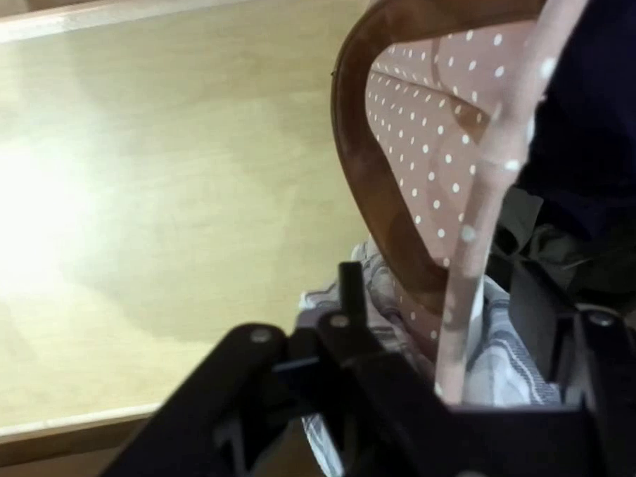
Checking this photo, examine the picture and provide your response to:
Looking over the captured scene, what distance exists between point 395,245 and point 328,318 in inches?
2.15

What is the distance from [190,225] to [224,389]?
1.751 ft

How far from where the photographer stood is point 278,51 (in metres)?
0.555

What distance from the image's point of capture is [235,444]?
3.79 inches

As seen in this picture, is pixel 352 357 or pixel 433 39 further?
pixel 433 39

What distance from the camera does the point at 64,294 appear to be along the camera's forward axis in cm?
64.6

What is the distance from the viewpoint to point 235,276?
0.633 metres

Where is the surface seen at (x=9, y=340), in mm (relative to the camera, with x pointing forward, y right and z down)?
(667, -384, 128)

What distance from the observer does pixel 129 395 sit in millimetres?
688

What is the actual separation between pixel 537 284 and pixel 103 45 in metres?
0.549

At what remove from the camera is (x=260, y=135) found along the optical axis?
1.904 ft

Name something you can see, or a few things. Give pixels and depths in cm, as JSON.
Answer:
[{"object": "brown handle", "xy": [380, 187], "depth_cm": 18.8}]

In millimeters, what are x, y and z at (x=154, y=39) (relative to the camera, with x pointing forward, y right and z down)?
(555, -171, -209)

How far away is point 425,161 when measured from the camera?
161mm

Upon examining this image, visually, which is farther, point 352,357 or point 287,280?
point 287,280

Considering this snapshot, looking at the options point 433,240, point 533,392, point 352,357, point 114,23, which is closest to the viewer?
point 352,357

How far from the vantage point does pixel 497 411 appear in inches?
3.73

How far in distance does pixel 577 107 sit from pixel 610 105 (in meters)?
0.017
